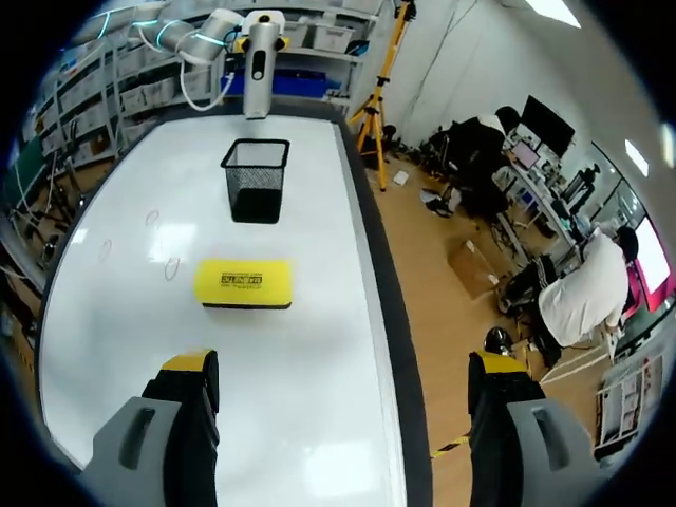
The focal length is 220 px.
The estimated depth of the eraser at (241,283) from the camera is 22 cm.
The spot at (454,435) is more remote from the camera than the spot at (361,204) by 42 cm.
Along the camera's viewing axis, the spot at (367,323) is 25 cm out.
